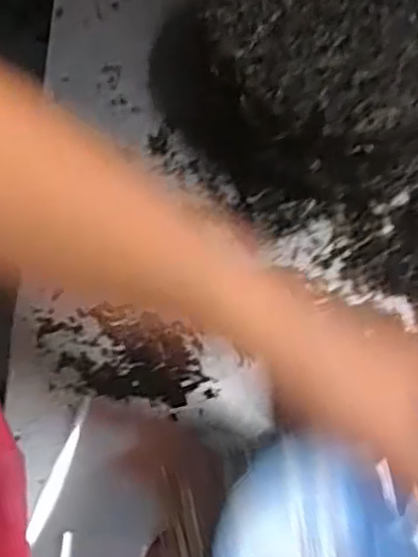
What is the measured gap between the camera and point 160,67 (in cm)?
58.2

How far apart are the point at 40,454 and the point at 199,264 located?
22.7 centimetres

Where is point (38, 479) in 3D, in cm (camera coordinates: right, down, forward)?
(-11.5, 13.5, 45.8)

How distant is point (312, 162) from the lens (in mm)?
518

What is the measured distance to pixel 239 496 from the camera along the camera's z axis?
348mm

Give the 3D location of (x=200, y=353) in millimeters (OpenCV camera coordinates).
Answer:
(-7, 55, 512)

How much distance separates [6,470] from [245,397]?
0.17 m

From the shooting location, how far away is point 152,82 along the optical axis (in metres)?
0.58

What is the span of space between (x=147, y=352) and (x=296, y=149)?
18.2 centimetres

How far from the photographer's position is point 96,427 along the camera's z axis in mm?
482

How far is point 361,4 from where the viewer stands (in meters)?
0.54

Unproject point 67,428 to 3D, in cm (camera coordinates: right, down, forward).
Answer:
(-9.9, 10.4, 47.7)

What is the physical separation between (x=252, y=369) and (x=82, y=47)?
0.32 metres

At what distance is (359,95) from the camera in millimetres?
501

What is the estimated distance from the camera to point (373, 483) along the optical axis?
354 mm

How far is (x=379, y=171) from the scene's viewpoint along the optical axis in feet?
1.79

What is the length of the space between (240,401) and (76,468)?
0.411 feet
